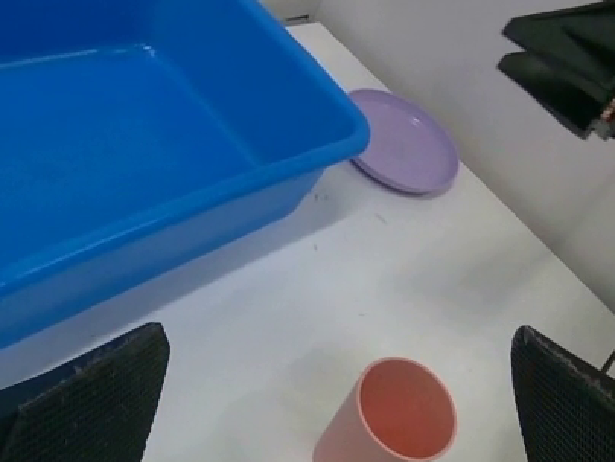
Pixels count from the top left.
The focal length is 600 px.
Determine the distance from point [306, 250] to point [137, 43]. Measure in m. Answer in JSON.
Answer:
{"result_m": 0.350}
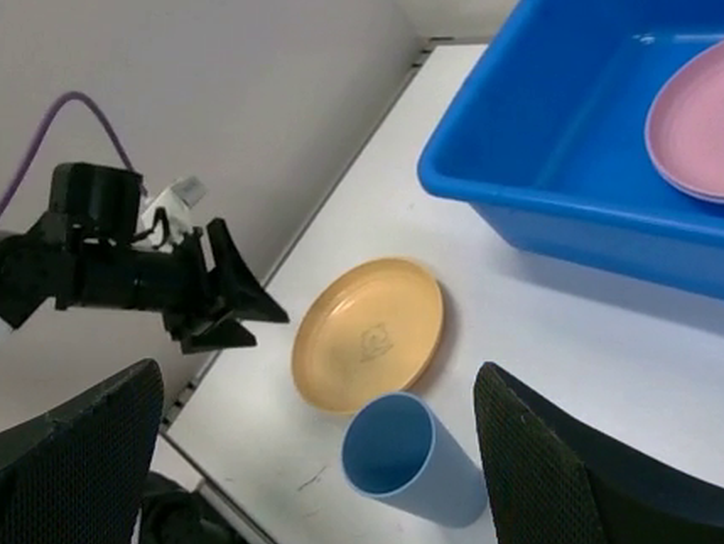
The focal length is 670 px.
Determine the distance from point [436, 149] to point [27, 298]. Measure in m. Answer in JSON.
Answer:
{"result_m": 0.385}
